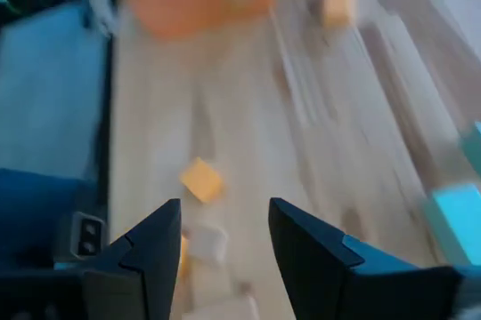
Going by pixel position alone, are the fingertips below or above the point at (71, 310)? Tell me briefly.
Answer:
The fingertips appear above the point at (71, 310) in the frame.
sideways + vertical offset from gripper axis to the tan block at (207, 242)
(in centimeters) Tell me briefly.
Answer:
You'd move 0.5 centimeters left and 10.4 centimeters down.
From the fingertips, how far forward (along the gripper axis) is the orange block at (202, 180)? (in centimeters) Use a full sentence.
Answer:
The forward distance from the fingertips along the tool axis to the orange block at (202, 180) is 16.4 centimeters.
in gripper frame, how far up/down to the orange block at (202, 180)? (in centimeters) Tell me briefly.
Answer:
It's 6.3 centimeters down in the gripper's frame.
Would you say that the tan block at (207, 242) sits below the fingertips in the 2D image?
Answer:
Yes.
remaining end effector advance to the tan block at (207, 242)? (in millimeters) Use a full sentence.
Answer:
Along where the gripper points, the separation between its tips and the tan block at (207, 242) is 121 millimeters.
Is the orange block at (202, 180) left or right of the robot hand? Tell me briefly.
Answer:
The orange block at (202, 180) lies to the gripper's left.
